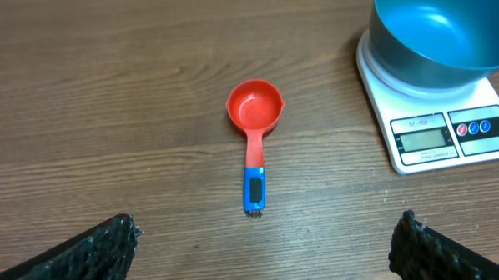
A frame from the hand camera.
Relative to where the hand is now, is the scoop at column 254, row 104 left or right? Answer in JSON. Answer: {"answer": "left"}
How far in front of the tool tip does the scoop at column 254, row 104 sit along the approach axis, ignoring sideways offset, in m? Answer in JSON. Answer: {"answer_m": 0.249}
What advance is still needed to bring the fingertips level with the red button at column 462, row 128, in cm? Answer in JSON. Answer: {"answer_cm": 21.7}
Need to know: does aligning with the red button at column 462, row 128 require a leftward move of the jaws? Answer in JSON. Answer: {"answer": false}
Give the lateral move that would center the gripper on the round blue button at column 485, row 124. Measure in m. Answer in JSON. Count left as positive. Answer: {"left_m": -0.258}
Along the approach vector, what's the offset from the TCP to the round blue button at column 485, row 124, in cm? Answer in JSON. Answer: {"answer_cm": 22.1}
